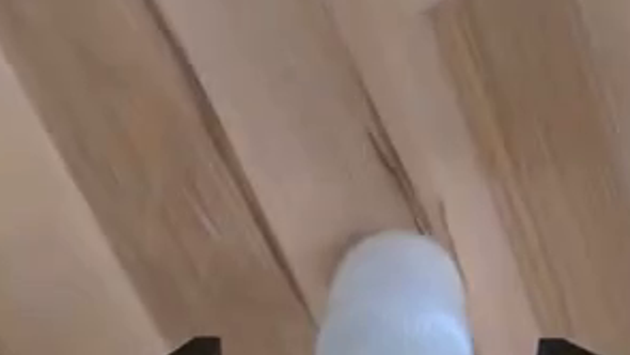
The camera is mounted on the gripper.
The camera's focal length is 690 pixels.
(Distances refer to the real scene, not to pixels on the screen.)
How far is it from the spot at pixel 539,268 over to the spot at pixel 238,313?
about 3.2 in

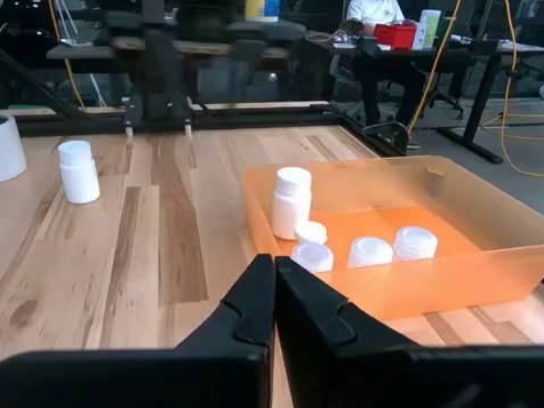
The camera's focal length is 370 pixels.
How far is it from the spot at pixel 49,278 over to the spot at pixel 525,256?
about 16.4 in

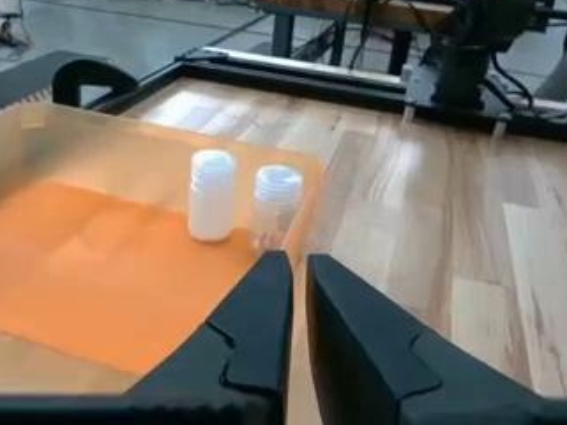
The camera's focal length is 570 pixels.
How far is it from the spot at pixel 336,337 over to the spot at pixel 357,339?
about 0.3 in

